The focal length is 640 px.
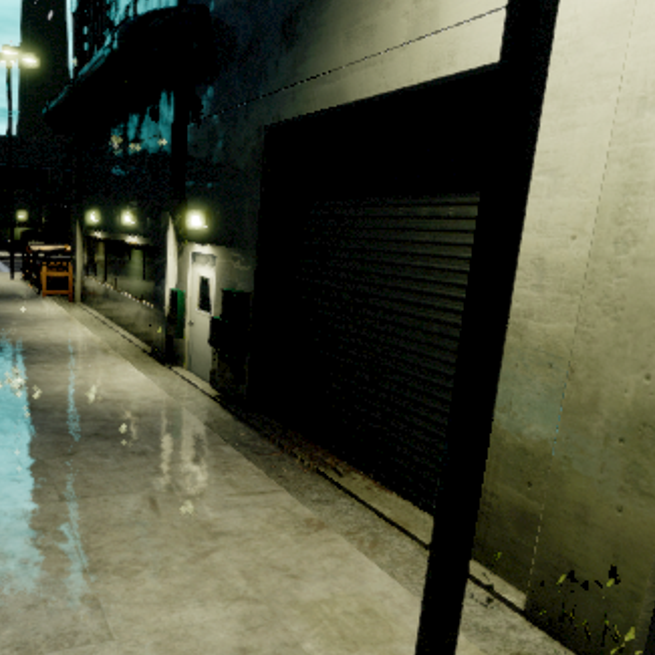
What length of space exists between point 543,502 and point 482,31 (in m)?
4.26

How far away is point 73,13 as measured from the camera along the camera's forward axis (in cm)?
2236

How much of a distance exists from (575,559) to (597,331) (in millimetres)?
1750

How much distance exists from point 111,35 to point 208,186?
4031 mm

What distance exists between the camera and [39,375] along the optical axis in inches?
449

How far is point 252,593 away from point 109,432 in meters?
4.40

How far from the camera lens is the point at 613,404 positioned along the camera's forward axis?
500cm

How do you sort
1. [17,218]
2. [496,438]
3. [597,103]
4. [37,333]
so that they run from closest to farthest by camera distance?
1. [597,103]
2. [496,438]
3. [37,333]
4. [17,218]

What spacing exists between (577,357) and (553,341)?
0.46 meters

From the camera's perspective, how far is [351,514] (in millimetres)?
7235

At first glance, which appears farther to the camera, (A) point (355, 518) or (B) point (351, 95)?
(B) point (351, 95)

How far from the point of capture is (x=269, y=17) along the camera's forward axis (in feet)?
33.1

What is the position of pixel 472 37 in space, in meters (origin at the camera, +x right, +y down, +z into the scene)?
(1.27, -2.66, 6.56)

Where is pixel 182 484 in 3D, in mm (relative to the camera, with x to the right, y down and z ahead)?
(-1696, 1832, 7136)

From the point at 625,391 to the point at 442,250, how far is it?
2823 millimetres

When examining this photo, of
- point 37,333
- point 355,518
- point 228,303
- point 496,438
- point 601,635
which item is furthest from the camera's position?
point 37,333

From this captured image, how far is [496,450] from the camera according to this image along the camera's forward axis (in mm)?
6174

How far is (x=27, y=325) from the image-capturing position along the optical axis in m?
16.7

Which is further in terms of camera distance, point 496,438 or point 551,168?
point 496,438

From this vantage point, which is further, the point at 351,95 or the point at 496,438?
the point at 351,95

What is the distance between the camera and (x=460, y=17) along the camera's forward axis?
6.70m

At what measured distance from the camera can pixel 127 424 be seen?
911cm

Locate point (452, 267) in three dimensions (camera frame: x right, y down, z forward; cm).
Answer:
(124, -59, 715)
